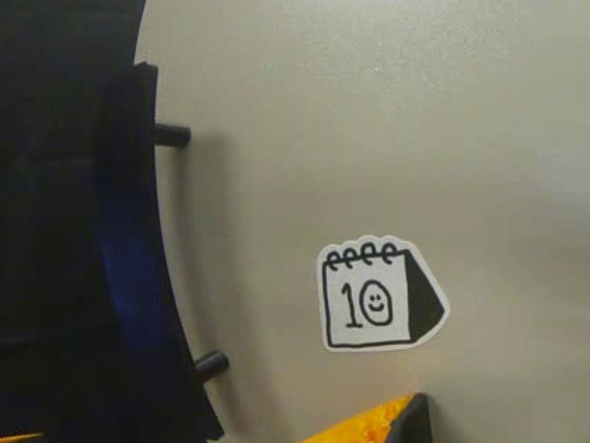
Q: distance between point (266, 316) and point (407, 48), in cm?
About 12.1 centimeters
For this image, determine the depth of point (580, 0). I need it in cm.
About 11.1 centimeters
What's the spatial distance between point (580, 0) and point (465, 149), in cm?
About 7.3 centimeters
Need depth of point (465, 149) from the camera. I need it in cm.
About 13.2 centimeters
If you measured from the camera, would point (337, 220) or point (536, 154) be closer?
Point (536, 154)
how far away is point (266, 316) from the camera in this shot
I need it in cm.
About 17.3 centimeters
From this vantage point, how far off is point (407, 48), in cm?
About 14.2 centimeters
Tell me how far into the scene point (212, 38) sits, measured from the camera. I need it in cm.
About 18.6 centimeters
